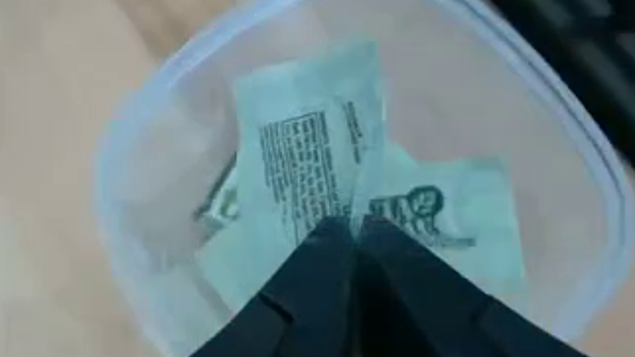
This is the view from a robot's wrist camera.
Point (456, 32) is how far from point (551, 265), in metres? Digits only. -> 0.072
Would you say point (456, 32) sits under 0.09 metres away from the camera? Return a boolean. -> False
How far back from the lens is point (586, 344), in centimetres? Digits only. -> 17.2
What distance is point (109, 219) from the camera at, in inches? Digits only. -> 6.5
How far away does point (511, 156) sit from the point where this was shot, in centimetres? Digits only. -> 18.4
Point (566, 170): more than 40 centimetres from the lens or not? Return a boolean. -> False
